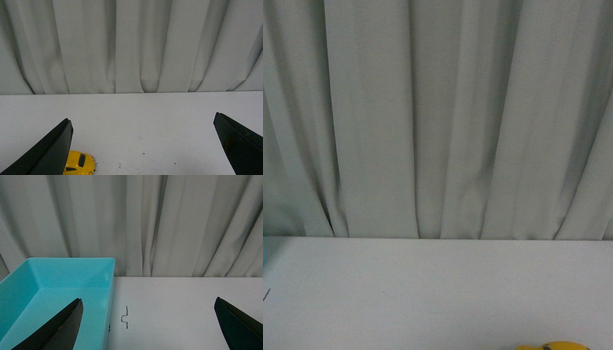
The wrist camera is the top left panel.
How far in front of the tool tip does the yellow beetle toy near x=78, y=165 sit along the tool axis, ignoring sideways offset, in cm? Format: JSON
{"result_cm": 12.5}
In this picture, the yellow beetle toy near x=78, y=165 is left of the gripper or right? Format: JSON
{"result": "left"}
